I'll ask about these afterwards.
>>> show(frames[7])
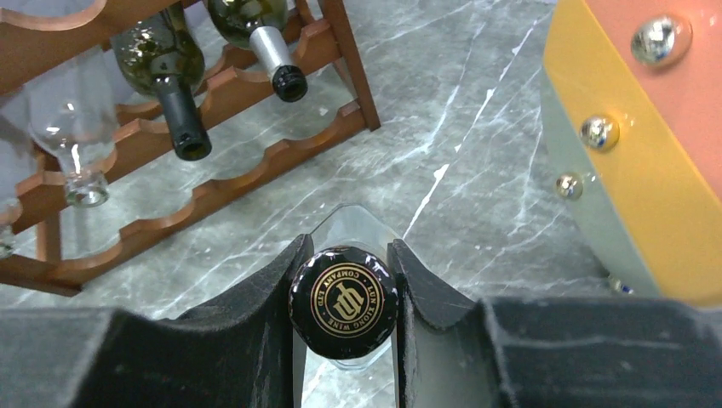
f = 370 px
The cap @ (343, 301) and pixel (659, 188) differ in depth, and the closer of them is the cap @ (343, 301).
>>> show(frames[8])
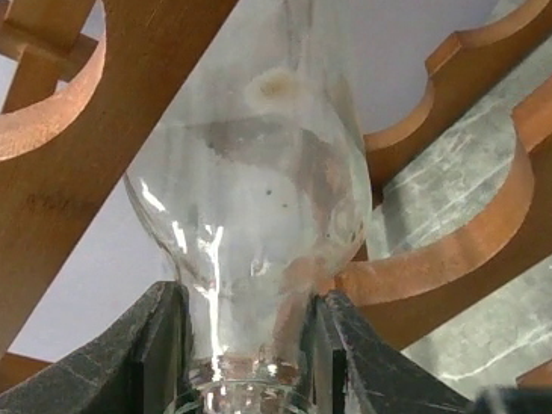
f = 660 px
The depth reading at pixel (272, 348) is 126 millimeters.
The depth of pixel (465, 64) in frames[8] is 381 millimeters.
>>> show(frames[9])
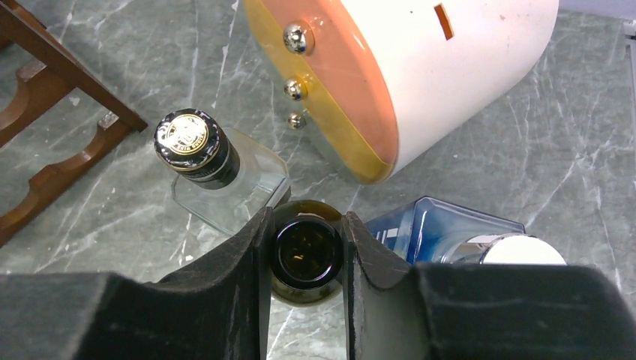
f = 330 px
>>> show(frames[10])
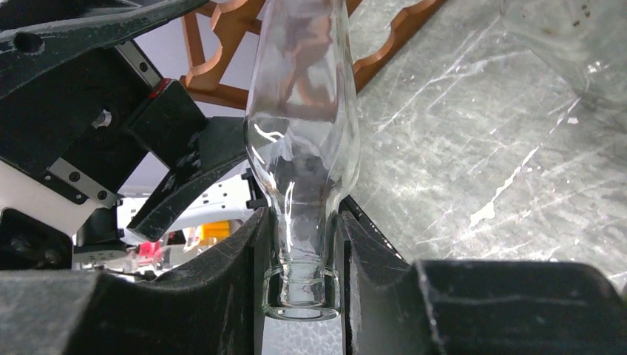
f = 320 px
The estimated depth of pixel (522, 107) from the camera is 348 millimeters.
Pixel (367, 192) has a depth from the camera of 517 millimeters.
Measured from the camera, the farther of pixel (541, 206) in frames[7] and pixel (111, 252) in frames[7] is pixel (111, 252) in frames[7].
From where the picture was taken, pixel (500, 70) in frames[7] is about 446 millimeters away.
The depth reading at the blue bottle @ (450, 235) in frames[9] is 133 millimeters.
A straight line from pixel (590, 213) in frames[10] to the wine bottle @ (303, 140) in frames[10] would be 313 millimeters long.
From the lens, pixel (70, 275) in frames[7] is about 425 millimeters away.
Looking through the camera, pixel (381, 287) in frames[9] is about 60 millimeters away.
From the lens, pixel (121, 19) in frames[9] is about 455 millimeters away.
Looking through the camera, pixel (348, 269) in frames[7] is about 101 millimeters away.
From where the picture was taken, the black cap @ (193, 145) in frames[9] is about 138 millimeters away.
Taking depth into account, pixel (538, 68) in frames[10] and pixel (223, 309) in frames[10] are 397 millimeters apart.
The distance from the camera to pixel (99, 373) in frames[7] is 35 millimeters.
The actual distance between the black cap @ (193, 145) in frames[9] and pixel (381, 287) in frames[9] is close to 107 millimeters.
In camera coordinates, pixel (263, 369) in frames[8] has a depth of 123 millimeters.
